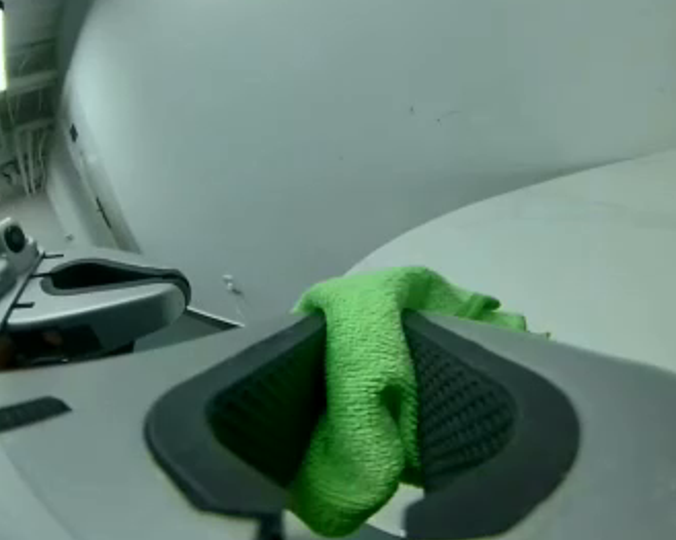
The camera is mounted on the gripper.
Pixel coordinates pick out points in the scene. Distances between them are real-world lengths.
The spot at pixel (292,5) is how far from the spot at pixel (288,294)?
Approximately 110.7 centimeters
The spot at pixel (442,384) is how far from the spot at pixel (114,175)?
Approximately 269.3 centimeters
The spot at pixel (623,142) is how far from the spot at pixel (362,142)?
Approximately 59.5 centimeters
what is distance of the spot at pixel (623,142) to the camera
Approximately 42.0 centimeters
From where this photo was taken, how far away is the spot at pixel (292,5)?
Approximately 58.1 centimeters
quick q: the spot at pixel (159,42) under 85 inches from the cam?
Yes
